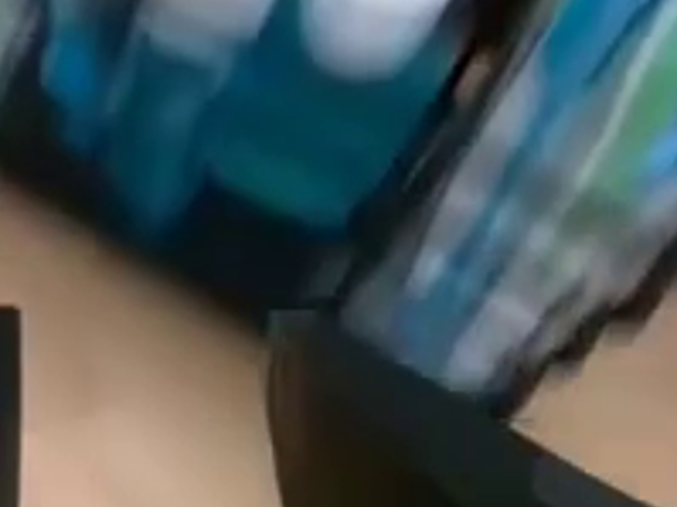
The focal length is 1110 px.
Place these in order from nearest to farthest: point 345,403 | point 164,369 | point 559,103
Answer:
point 345,403 → point 559,103 → point 164,369

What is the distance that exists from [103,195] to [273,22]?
2.99 inches

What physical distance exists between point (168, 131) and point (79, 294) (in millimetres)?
58

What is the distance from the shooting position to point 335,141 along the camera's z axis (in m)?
0.20

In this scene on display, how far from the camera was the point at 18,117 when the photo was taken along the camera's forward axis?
23.0 cm

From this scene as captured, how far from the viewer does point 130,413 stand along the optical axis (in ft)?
0.80

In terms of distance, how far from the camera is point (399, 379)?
9.3 centimetres

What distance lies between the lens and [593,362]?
0.28 metres

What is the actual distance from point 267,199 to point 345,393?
13.2 cm

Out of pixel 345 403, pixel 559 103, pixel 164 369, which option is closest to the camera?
pixel 345 403

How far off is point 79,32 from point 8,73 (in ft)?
0.10

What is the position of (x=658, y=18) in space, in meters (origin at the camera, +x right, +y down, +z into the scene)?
(0.041, -0.031, 0.160)

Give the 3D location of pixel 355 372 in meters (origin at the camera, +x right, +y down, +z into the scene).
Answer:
(0.001, 0.009, 0.093)

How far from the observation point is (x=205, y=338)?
25.4 centimetres

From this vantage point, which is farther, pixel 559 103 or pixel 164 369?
pixel 164 369

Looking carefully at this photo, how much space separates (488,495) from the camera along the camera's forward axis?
0.07 meters

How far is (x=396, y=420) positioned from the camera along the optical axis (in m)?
0.08

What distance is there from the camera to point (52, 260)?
0.25 metres

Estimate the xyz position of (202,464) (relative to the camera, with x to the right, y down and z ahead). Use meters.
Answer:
(-0.030, 0.045, 0.243)

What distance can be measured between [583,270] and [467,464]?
11.9 centimetres

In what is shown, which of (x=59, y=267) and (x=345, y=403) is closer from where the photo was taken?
(x=345, y=403)
